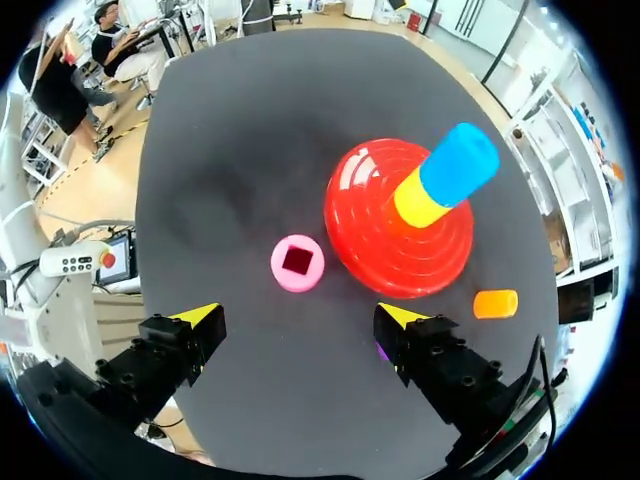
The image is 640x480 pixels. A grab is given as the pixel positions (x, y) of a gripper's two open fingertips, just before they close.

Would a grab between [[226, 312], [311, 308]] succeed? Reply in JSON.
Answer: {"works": false, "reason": "slips"}

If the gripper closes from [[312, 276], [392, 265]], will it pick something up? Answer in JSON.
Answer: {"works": false, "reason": "finger_hits_object"}

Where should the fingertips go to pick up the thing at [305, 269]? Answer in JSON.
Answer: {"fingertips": [[262, 272], [332, 263]]}

